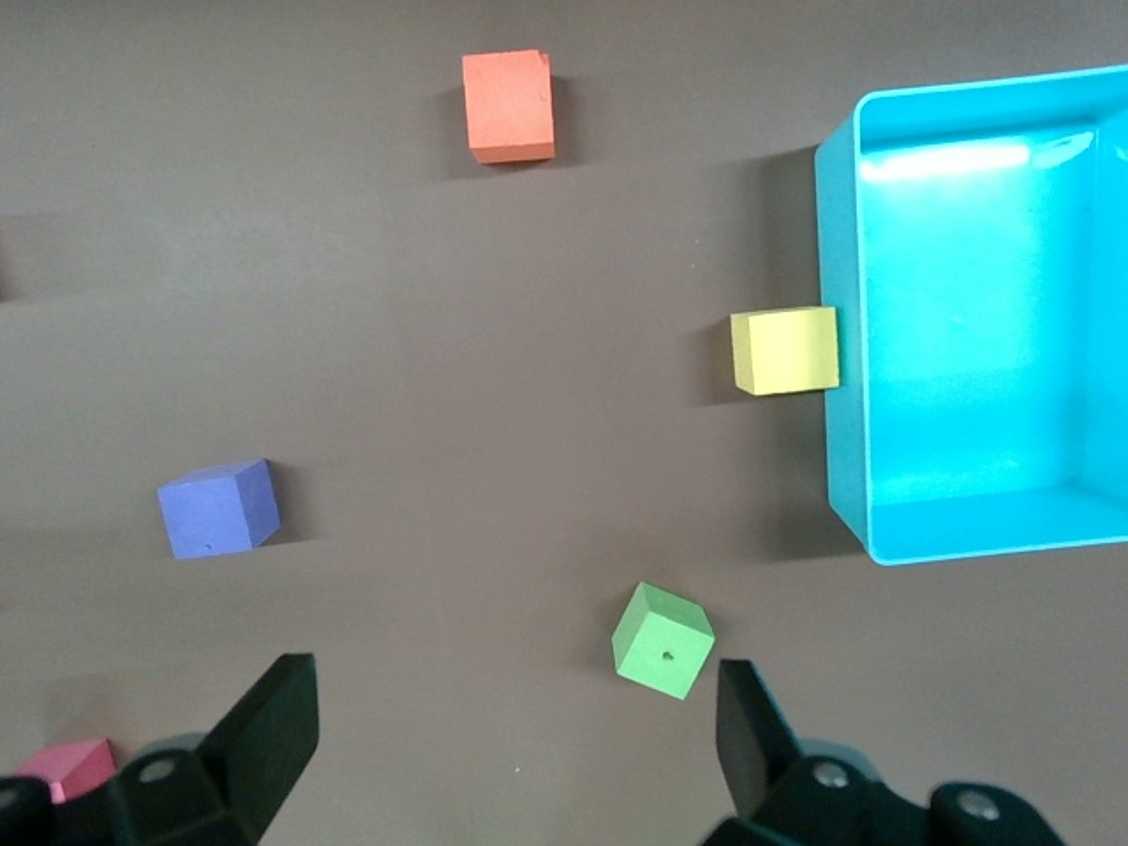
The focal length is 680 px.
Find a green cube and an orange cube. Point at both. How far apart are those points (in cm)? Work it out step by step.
Green cube: at (663, 635), depth: about 54.3 cm
Orange cube: at (506, 87), depth: about 46.8 cm
Offset across the image: about 41.8 cm
Depth offset = 54.3 - 46.8 = 7.5 cm
Total distance = sqrt(offset across the image^2 + depth offset^2) = sqrt(41.8^2 + 7.5^2) = 42.5 cm
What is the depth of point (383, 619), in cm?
60.3
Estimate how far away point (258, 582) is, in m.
0.597
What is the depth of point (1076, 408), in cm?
56.8
